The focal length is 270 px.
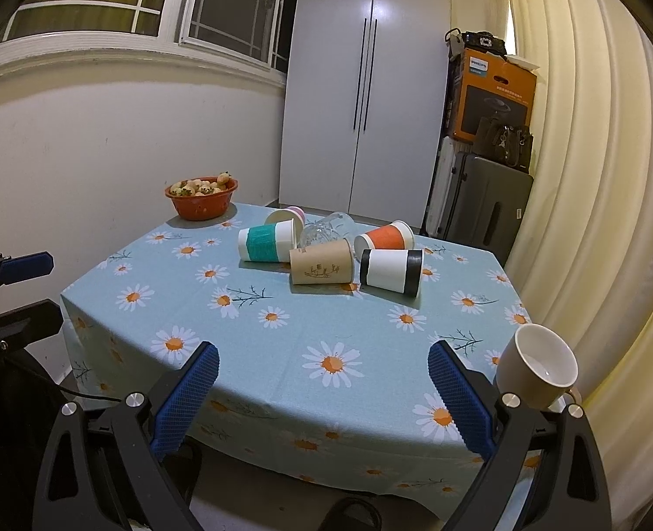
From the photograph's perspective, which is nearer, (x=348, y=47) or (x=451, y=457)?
(x=451, y=457)

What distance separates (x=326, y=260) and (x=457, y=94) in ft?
4.520

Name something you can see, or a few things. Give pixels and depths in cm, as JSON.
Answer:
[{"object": "table", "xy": [107, 301], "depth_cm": 30.4}]

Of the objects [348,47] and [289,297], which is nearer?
[289,297]

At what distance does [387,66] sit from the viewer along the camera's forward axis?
4.146ft

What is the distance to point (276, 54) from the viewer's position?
4.153 feet

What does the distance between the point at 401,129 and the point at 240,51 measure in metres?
1.029

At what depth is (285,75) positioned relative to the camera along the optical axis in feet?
4.762

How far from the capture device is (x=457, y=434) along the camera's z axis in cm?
20.2

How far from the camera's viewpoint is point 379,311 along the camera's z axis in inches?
14.34

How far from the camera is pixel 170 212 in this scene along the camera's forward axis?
2.933 ft

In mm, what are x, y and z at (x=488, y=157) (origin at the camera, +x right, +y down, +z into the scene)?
(756, -506, 1016)

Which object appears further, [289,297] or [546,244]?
[546,244]

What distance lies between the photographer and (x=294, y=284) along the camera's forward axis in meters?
0.400

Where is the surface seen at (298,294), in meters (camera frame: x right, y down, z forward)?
(-0.039, 0.042, 0.379)

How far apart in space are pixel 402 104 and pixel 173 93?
125.4cm

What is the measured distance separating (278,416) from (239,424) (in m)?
0.077

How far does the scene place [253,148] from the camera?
138.3cm
